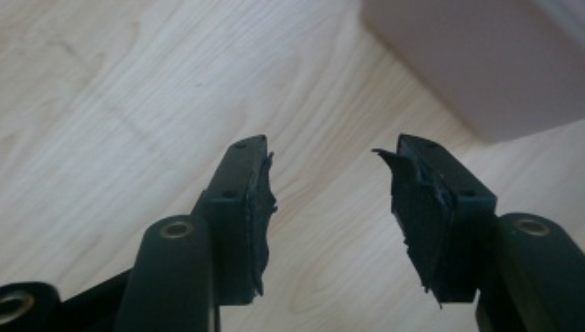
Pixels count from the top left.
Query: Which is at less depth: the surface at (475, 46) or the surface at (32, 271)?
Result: surface at (475, 46)
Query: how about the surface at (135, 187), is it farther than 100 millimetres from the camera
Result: yep
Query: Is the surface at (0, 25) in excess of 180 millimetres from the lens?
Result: yep
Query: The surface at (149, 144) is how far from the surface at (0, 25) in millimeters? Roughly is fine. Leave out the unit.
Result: 130
